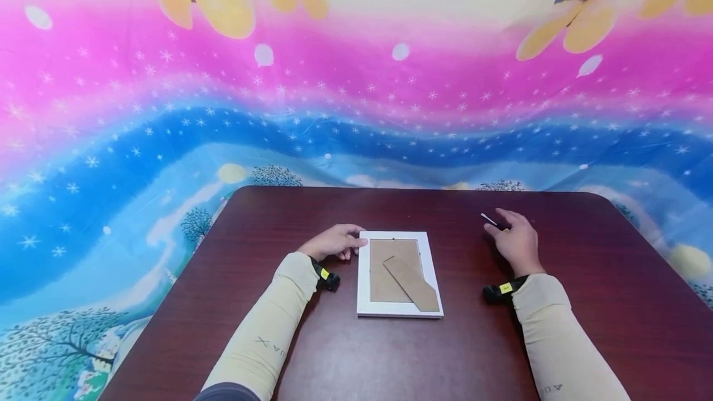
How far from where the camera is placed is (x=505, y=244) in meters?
0.49

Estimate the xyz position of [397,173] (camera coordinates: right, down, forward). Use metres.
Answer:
(0.120, -0.080, 0.690)

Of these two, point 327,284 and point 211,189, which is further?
point 211,189

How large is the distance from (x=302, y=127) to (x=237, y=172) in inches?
10.41

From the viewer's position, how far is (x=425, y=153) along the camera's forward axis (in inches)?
23.42

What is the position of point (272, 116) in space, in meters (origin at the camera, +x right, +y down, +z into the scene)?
(-0.166, -0.194, 0.543)

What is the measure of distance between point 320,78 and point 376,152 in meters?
0.21

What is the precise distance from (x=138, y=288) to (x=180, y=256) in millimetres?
120

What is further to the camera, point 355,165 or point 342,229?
point 355,165

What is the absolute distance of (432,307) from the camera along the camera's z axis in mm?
454

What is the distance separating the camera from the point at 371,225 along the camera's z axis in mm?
606

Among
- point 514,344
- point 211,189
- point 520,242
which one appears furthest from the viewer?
point 211,189

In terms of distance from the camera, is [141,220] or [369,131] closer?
[141,220]

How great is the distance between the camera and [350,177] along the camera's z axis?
70.4 cm

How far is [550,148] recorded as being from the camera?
1.997 ft

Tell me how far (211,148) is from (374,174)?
41.7cm

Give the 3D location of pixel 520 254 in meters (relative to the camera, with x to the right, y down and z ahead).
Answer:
(0.304, 0.108, 0.472)

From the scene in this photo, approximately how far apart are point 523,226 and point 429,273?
205 millimetres

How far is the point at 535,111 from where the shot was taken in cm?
52.9

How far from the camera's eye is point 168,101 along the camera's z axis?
20.68 inches

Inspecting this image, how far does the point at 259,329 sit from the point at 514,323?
42.3 centimetres

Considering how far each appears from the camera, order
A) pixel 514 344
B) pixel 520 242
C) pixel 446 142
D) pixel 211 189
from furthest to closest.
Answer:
pixel 211 189, pixel 446 142, pixel 520 242, pixel 514 344

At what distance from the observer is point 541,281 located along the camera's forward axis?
1.375ft
